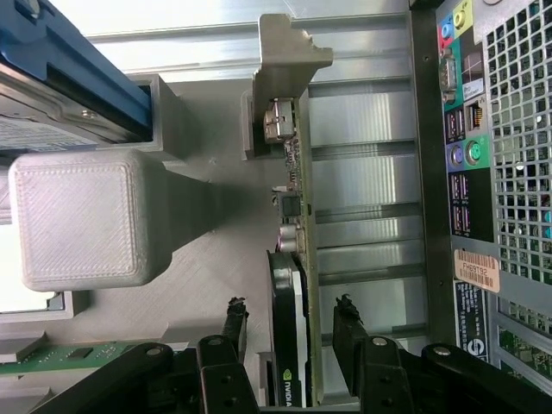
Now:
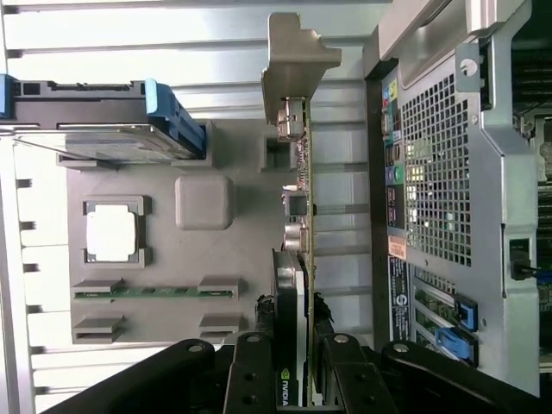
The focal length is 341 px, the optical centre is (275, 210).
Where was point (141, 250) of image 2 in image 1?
[68, 291]
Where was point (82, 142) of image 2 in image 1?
out of view
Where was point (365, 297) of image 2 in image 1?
[416, 341]
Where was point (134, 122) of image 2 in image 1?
out of view
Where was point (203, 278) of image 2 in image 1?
[170, 325]
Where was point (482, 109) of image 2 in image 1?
out of view
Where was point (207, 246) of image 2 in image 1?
[173, 277]
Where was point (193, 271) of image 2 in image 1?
[154, 316]
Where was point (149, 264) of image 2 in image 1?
[83, 310]
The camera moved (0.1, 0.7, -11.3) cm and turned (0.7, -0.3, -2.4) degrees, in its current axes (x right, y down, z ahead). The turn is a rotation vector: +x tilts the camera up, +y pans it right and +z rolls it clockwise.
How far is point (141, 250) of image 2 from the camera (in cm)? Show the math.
Match in image 1: (68, 291)
Lens distortion: small
With the camera's turn undone = (68, 291) rotated by (-0.7, 0.3, 2.4) degrees = (67, 286)
Parallax in x = 67 - 141 = -74 px
Pixels from centre = 67 - 275 = -208 px
Depth = (focal length * move right - pixels from centre * move ahead) / parallax = (341 * 0.1 - (-208) * (-11.3)) / (-74) = (34.1 - 2350.4) / (-74) = -2316.3 / (-74) = 31.3 cm
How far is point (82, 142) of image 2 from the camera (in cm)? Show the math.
Match in image 1: out of view, so can't triangulate
Depth by eye ~ 20.4 cm
